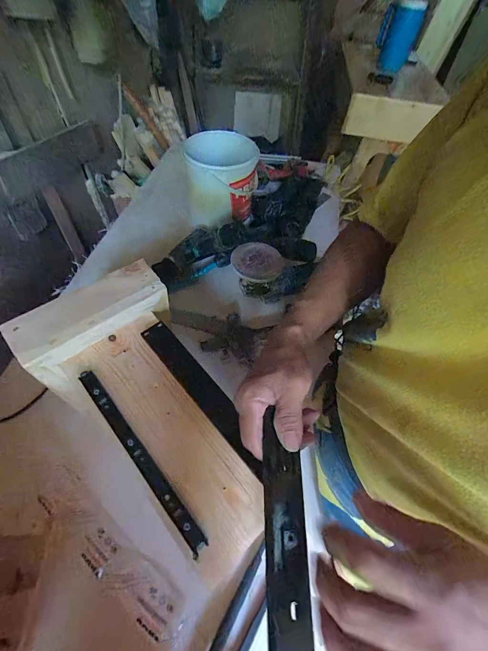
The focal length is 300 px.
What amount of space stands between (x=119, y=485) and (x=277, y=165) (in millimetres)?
938

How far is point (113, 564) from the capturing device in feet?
1.263

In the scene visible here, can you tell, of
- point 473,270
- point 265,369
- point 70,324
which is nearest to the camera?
point 473,270

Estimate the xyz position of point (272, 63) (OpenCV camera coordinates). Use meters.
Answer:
(0.182, -1.677, 1.915)

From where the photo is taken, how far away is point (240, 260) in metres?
0.583

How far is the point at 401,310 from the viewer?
237 millimetres

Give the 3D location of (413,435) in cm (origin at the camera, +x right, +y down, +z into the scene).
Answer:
(13.2, 8.6, 23.3)

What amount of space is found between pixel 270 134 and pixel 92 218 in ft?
4.972

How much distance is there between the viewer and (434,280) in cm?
20.3

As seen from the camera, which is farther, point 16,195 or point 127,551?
point 16,195

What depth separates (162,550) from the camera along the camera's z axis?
40.3cm

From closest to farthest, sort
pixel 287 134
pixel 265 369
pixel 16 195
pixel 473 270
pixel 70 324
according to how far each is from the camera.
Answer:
1. pixel 473 270
2. pixel 265 369
3. pixel 70 324
4. pixel 16 195
5. pixel 287 134

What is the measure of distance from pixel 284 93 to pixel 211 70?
0.496 metres

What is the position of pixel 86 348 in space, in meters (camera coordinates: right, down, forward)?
(-0.210, 0.031, 0.399)

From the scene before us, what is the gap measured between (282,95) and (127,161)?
1.236m

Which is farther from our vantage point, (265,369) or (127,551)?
(127,551)

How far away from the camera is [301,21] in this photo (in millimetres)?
1827

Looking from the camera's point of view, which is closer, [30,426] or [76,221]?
[30,426]

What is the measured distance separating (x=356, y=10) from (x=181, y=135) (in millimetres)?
1692

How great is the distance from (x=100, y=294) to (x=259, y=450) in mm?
300

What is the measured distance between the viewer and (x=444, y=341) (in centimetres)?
20.3

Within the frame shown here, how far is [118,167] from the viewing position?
3.857ft

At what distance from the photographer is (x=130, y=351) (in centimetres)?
40.7
